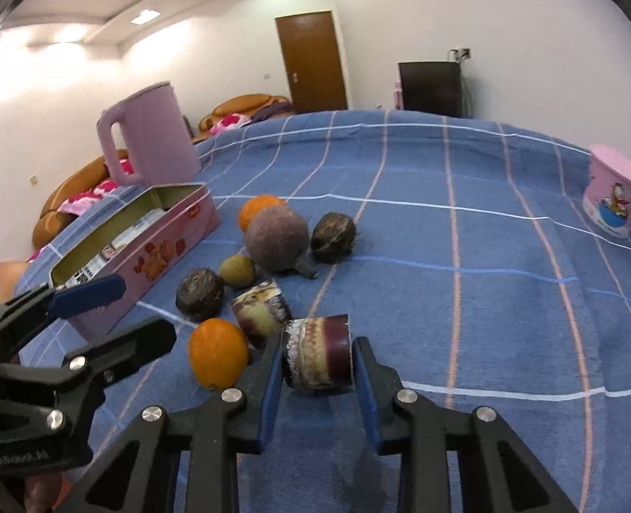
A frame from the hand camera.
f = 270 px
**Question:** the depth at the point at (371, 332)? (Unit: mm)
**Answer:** 148 millimetres

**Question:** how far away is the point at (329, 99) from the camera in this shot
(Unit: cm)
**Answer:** 385.9 centimetres

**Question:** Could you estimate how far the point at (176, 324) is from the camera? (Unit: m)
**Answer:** 0.176 metres

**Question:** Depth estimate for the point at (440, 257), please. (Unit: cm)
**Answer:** 18.7 centimetres

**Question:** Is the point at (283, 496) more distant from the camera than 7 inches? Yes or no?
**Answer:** No

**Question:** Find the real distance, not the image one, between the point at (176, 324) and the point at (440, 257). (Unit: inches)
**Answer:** 8.0 inches

